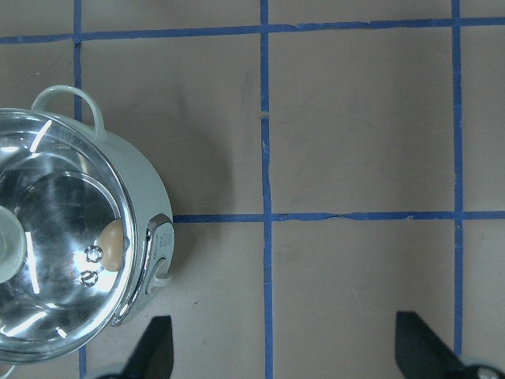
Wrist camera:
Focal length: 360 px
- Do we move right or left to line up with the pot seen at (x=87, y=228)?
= left
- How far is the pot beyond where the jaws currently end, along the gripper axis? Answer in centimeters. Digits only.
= 27.6
